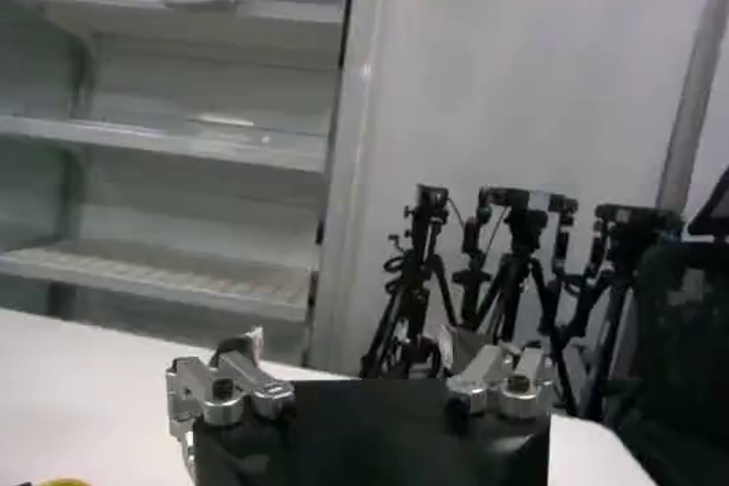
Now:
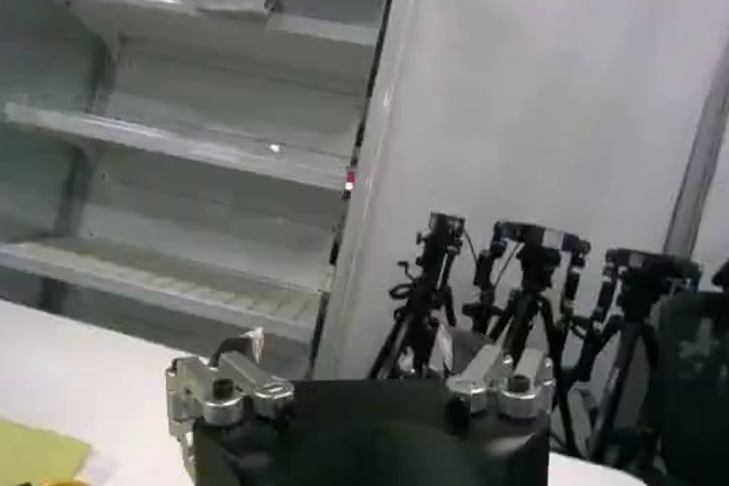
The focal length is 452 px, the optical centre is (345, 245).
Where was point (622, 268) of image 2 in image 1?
[610, 224]
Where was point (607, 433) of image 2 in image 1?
[601, 387]
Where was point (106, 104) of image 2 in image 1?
[91, 105]
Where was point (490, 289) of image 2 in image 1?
[479, 255]
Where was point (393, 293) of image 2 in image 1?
[387, 267]
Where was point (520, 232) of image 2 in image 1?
[504, 197]
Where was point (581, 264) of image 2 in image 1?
[570, 223]
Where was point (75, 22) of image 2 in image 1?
[49, 26]
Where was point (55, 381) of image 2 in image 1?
[51, 378]
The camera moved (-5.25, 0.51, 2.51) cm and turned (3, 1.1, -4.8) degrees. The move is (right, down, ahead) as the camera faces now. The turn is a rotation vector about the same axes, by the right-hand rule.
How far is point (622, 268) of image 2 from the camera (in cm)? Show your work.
Match in image 1: (610, 224)
Lens distortion: small
Corrected for the turn = (610, 224) rotated by (-3, -1.1, 4.8) degrees = (598, 269)
Shift in x = 598 - 622 = -24 px
Pixels from centre = 598 - 345 = 253 px
Depth = (focal length * move right - pixels from centre * move ahead) / shift = (452 * (-5.25) - 253 * 2.51) / (-24) = (-2373 - 635.03) / (-24) = -3008.03 / (-24) = 125.3 cm
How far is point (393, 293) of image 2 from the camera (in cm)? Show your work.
Match in image 1: (387, 267)
Lens distortion: small
Corrected for the turn = (387, 267) rotated by (-3, -1.1, 4.8) degrees = (375, 294)
Shift in x = 375 - 393 = -18 px
Pixels from centre = 375 - 345 = 30 px
Depth = (focal length * move right - pixels from centre * move ahead) / shift = (452 * (-5.25) - 30 * 2.51) / (-18) = (-2373 - 75.3) / (-18) = -2448.3 / (-18) = 136.0 cm
